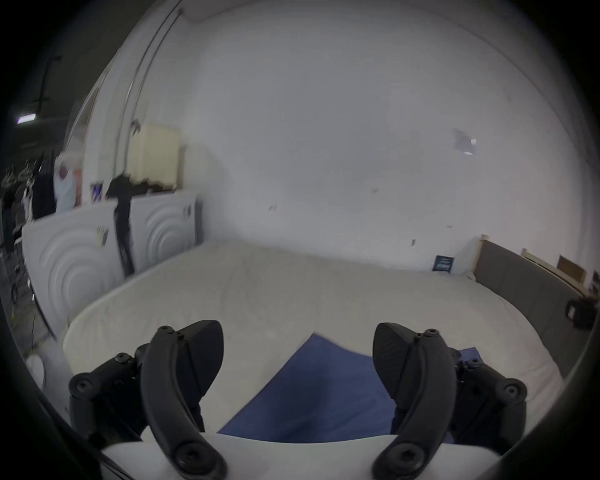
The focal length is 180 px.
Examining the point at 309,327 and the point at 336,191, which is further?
the point at 336,191

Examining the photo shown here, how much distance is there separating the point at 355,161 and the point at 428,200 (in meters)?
0.559

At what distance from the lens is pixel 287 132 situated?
1.036 meters

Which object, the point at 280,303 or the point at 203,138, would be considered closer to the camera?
the point at 280,303

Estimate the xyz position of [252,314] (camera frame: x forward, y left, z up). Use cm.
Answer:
(53.7, 15.7, -23.9)

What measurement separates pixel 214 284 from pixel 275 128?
40.29 inches

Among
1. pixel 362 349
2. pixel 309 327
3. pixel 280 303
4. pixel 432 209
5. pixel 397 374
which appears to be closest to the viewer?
pixel 397 374

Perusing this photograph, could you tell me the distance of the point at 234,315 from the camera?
51.7cm

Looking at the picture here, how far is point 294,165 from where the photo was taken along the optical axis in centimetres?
108.7

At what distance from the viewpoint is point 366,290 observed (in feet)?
2.490

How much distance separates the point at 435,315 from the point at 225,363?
779 millimetres

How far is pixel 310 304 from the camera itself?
0.627m

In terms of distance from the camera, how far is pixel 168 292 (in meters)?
0.548

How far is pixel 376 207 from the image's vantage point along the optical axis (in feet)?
3.460

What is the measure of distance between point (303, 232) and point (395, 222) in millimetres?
616

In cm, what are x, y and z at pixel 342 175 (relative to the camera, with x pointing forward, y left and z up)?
(104.5, -26.7, 41.1)

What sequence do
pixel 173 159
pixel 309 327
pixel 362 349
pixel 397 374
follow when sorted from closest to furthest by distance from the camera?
pixel 397 374 → pixel 362 349 → pixel 309 327 → pixel 173 159

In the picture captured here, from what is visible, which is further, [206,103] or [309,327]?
[206,103]

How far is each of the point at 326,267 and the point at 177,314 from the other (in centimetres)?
75.5

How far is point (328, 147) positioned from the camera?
3.328 ft

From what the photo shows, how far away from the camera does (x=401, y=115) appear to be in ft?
2.794

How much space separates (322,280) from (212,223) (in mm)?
1000

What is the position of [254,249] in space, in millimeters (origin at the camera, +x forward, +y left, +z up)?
(1095, 289, -52)
